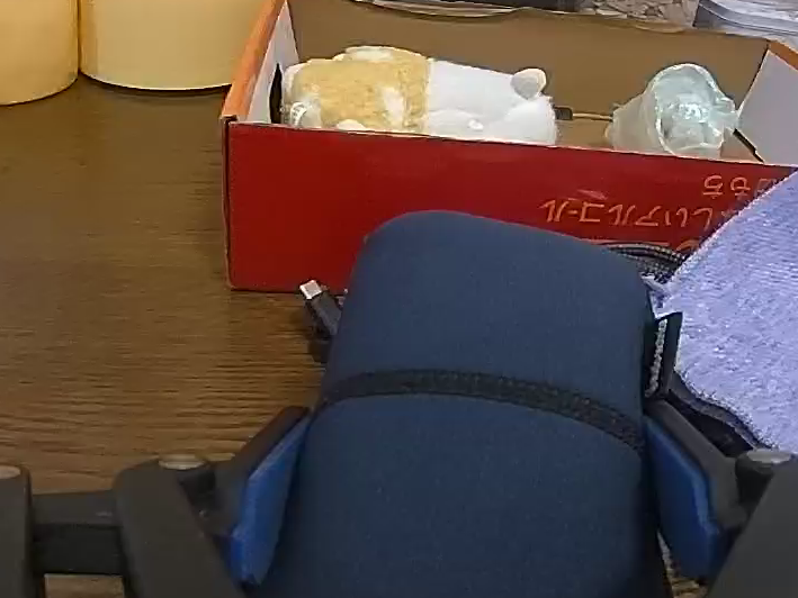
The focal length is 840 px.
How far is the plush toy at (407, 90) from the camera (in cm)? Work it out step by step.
True size ≈ 12.9 cm
Edge pixels: (282, 82), (550, 101)
Apparent size = √((550 − 282)² + (101 − 82)²) = 269 px
Depth = focal length × true size / apparent size = 840 × 12.9 / 269 = 40.3 cm
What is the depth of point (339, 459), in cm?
11.8
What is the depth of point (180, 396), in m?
0.262
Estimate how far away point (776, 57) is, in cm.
53.0
